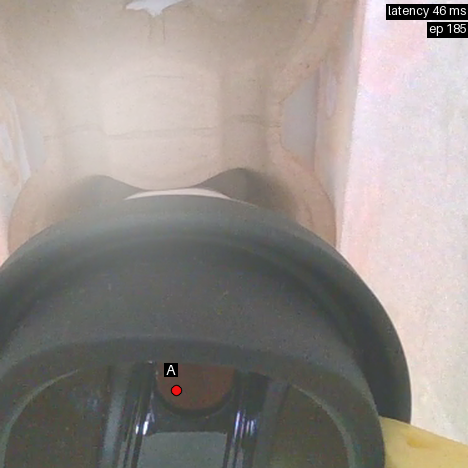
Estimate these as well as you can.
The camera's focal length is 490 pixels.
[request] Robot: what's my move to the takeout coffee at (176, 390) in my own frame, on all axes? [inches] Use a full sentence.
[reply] To land the fingertips on the takeout coffee at (176, 390), translate the gripper 0.1 inches to the left, 0.8 inches up and 0.4 inches back.
